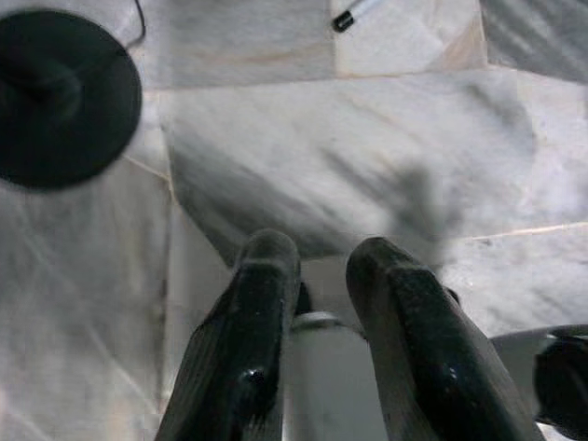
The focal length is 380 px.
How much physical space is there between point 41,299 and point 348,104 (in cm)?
60.2

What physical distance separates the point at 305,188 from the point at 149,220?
26.4 centimetres

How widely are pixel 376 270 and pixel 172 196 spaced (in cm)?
59.8

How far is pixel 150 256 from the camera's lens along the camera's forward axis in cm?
62.3

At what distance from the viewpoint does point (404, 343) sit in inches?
2.37

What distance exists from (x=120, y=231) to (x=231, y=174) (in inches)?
8.00

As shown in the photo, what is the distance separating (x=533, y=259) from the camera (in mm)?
685

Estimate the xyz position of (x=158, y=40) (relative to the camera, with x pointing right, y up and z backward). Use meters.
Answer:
(-0.234, 0.312, -0.658)

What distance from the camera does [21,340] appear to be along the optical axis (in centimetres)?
59.3

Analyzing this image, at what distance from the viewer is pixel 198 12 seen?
2.194 ft

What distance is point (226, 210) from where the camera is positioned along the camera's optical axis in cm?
64.0

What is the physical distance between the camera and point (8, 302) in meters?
0.597

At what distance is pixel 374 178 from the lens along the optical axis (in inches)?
26.27

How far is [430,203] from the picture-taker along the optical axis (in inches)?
26.48

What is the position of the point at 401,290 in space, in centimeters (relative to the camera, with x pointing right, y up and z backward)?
(1.9, -1.3, -6.8)

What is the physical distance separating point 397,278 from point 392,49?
718mm

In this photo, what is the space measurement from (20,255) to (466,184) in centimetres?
76.1

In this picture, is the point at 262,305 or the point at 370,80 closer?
the point at 262,305

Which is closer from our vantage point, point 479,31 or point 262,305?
point 262,305

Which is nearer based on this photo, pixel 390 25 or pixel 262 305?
pixel 262 305

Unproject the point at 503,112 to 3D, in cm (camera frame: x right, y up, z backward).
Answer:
(39.2, 20.2, -70.3)
